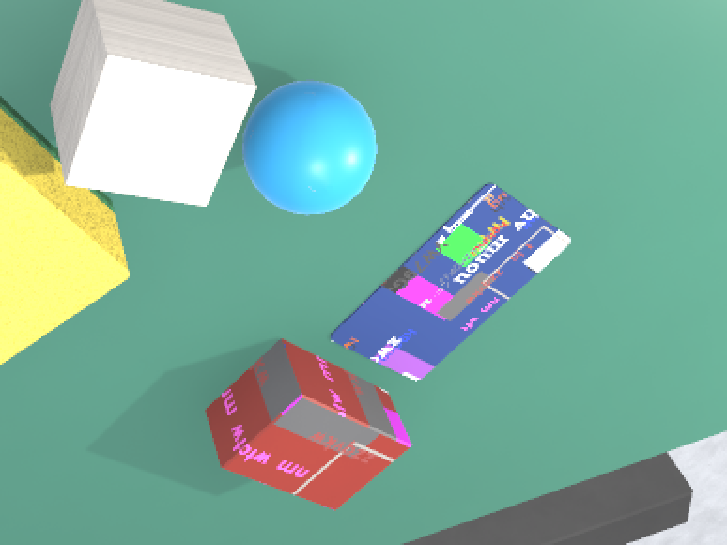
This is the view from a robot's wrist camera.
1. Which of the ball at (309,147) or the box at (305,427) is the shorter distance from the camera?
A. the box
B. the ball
B
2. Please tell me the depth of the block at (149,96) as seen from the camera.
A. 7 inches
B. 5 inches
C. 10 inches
C
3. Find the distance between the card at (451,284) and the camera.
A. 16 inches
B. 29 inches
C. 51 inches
A
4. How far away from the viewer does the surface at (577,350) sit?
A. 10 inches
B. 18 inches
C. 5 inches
B
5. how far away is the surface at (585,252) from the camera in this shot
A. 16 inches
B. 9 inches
A
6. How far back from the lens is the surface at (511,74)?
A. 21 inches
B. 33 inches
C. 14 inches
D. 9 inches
C
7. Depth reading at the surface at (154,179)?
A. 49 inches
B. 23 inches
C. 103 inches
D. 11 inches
D
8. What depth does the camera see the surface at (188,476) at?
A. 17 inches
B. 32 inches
A
